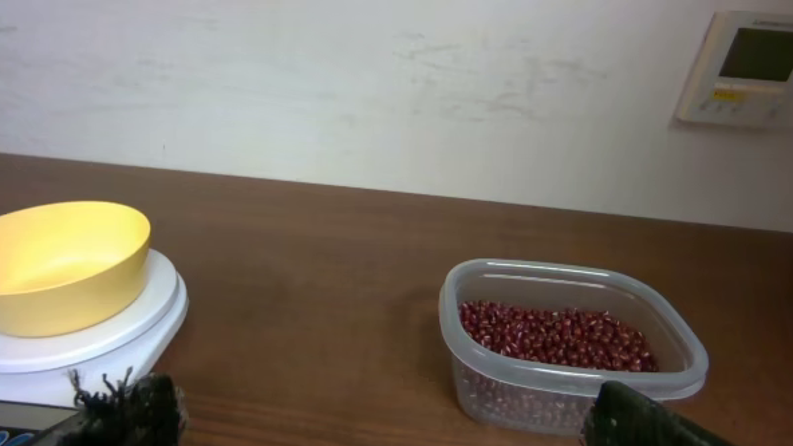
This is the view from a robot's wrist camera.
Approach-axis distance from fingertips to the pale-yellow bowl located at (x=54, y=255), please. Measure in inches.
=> 8.9 inches.
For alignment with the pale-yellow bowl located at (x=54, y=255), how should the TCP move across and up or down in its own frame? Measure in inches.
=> Left 10.3 inches, down 3.1 inches.
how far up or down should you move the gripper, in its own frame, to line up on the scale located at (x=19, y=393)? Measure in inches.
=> Down 4.7 inches.
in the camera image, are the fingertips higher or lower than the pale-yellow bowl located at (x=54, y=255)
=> Lower.
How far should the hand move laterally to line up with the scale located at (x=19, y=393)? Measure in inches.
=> Left 8.8 inches.
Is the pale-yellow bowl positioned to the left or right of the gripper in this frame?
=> Left.
